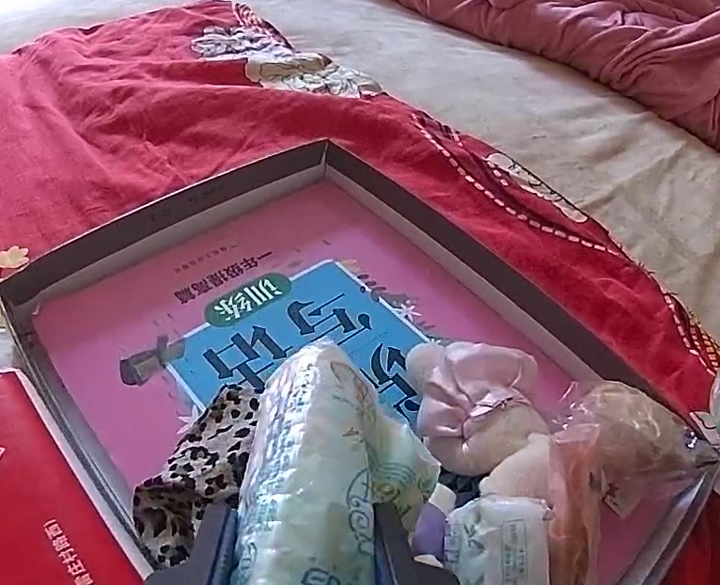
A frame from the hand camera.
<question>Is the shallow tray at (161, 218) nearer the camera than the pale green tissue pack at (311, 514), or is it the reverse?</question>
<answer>The pale green tissue pack</answer>
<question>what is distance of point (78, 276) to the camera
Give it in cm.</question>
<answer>28.0 cm</answer>
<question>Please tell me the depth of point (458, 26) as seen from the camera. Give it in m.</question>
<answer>0.659 m</answer>
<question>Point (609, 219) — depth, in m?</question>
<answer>0.402 m</answer>
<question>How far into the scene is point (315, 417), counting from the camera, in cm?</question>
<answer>11.6 cm</answer>
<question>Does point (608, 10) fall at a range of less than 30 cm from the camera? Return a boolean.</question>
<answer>False</answer>
